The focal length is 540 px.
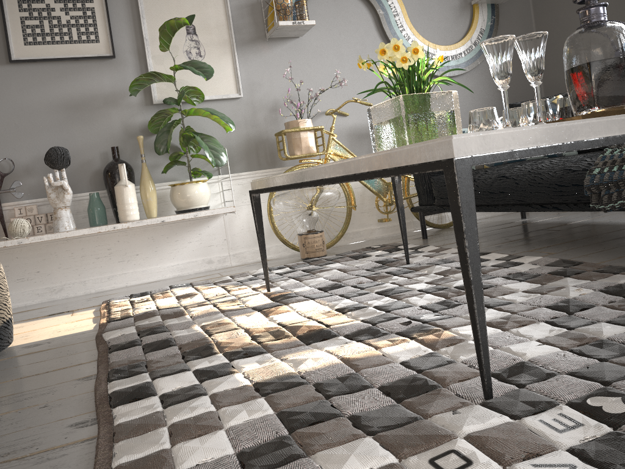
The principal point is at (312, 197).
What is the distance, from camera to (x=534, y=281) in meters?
1.87

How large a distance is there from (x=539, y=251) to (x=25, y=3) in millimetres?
3111

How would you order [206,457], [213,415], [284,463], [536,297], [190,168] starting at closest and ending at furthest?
[284,463]
[206,457]
[213,415]
[536,297]
[190,168]

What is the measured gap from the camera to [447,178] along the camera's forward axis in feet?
3.22

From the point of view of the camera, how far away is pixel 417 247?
3.02 meters

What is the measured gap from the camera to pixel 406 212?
404cm

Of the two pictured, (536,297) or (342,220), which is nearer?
(536,297)

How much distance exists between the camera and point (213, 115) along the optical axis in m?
3.24

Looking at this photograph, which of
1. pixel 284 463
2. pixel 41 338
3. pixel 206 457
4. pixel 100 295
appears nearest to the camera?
pixel 284 463

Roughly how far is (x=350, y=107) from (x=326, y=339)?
2601 mm

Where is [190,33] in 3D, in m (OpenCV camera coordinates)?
(-0.78, -1.05, 3.48)

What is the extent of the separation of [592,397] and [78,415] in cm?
109

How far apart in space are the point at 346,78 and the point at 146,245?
1.80 m

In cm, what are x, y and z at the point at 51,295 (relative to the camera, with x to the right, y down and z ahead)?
(-152, 57, 315)

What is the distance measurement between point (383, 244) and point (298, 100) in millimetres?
1181

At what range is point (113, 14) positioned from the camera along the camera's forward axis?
10.9ft

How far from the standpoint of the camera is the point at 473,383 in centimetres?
107

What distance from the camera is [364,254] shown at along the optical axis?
9.87 feet

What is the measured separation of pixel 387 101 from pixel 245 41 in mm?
2194

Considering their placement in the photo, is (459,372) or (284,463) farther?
(459,372)

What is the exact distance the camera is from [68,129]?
3.22 m

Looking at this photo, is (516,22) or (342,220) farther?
(516,22)

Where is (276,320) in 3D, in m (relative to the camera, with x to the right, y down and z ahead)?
(-0.12, 0.41, 1.83)
